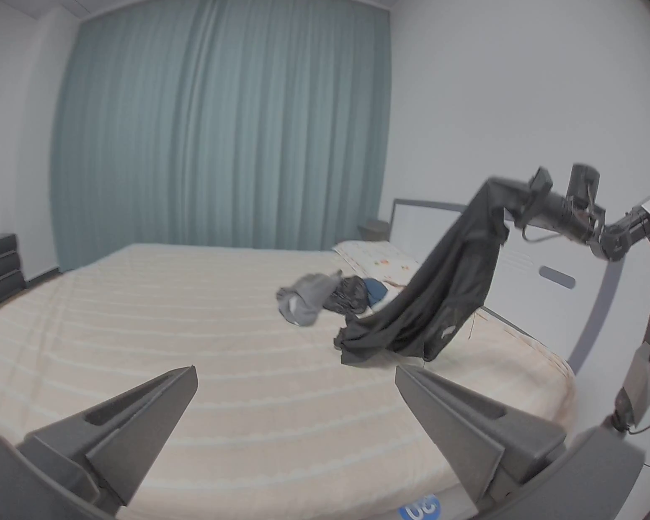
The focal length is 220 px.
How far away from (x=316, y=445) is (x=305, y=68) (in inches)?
87.76

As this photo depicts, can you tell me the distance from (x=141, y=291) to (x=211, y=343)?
1.472 ft

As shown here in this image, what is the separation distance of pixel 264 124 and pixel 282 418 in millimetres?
1853

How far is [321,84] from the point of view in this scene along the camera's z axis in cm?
153.2

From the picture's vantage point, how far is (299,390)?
40.7 centimetres

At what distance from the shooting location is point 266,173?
63.89 inches

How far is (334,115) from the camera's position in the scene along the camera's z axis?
1643 mm

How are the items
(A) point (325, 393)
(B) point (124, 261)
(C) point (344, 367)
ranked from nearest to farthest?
(A) point (325, 393) < (C) point (344, 367) < (B) point (124, 261)

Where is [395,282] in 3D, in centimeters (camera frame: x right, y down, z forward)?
(34.7, 11.1, 105.6)

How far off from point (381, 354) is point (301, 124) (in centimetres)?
171.7

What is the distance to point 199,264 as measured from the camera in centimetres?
102.7

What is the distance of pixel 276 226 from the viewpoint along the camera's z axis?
1762 mm

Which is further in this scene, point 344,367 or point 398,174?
point 398,174

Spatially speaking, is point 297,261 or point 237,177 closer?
point 297,261

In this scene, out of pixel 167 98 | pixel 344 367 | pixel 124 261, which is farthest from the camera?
pixel 167 98

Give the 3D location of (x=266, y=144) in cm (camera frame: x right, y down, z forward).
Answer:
(-44.8, -92.5, 156.0)

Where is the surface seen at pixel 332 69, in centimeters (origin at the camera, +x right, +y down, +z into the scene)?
(11.4, -163.0, 150.9)

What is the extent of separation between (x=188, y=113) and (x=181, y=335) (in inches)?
69.57

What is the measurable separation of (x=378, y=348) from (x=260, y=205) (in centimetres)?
151.8

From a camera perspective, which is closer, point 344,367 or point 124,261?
point 344,367

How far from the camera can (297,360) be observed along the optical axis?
0.495 m

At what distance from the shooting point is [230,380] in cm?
39.3

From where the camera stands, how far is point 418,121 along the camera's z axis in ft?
4.463
